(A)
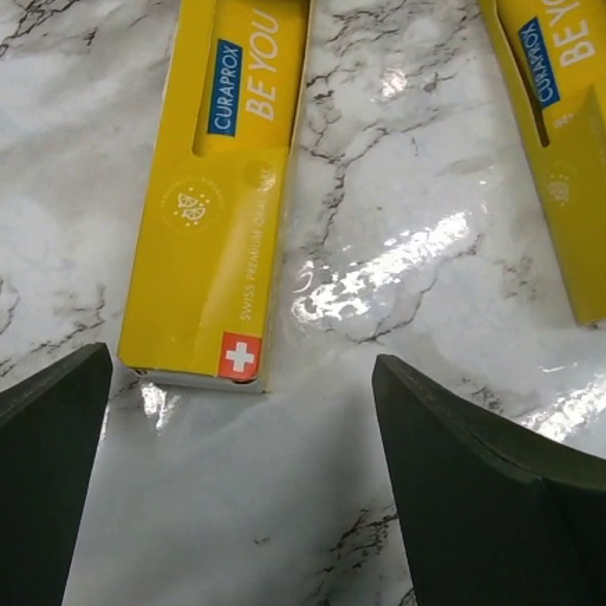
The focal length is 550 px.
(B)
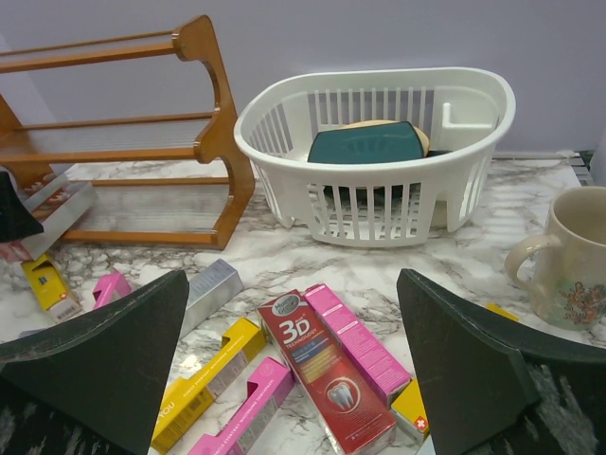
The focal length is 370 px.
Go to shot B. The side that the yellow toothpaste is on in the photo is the left.
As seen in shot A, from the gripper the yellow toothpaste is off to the right.
